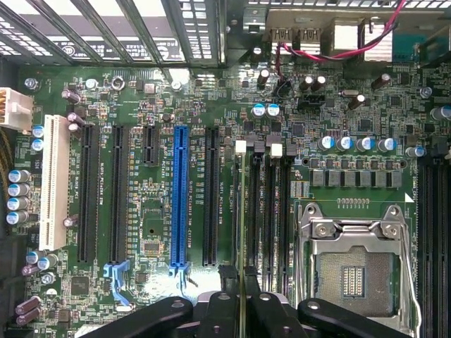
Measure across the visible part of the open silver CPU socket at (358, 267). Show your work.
Actual size: about 7.5 cm
Opposite edges: (296, 266), (410, 269)
Size in the image = sqrt((410 - 296)^2 + (269 - 266)^2) = 114 px
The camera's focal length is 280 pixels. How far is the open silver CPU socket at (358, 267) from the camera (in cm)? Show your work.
Depth = focal length * actual size / size in the image = 280 * 7.5 / 114 = 18.4 cm
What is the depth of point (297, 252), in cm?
18.3
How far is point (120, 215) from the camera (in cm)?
18.5
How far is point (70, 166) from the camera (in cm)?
18.5
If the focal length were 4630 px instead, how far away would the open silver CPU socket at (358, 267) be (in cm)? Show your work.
Depth = focal length * actual size / size in the image = 4630 * 7.5 / 114 = 304.6 cm
